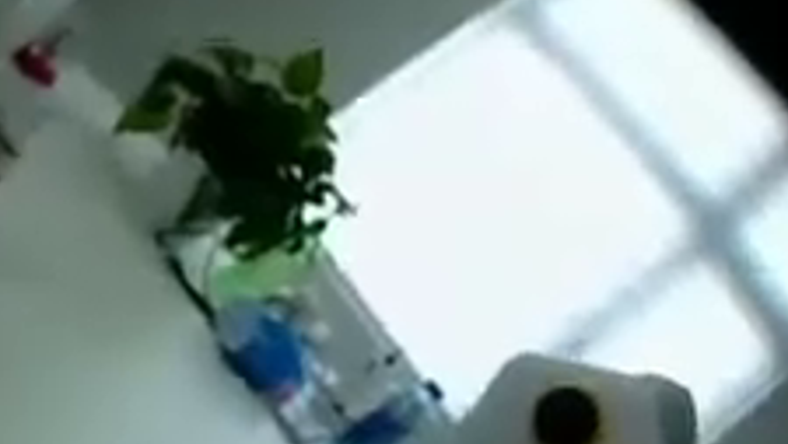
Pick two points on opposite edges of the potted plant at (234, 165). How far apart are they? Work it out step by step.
Actual span ≈ 40.9 cm
Edge pixels: (213, 43), (252, 270)
Span in the image = √((252 - 213)² + (270 - 43)²) = 230 px
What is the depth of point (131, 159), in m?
1.348
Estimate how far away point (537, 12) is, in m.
2.653
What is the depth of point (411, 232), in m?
2.583
